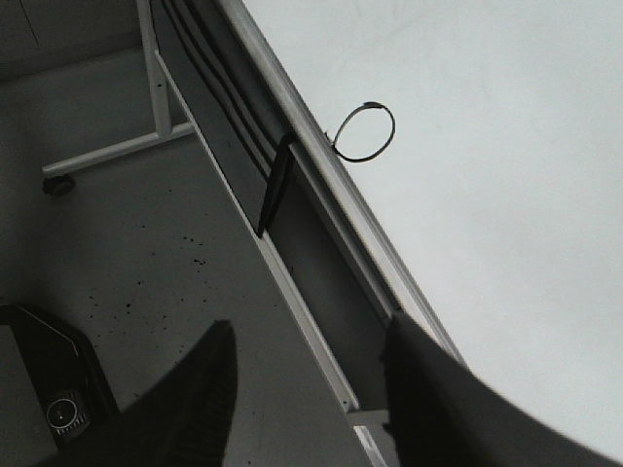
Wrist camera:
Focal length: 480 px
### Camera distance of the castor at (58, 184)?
1109 millimetres.

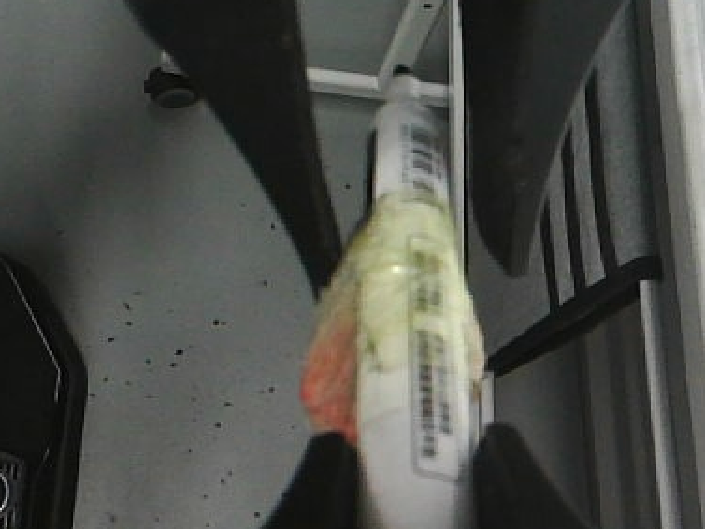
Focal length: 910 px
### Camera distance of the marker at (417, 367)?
113 millimetres.

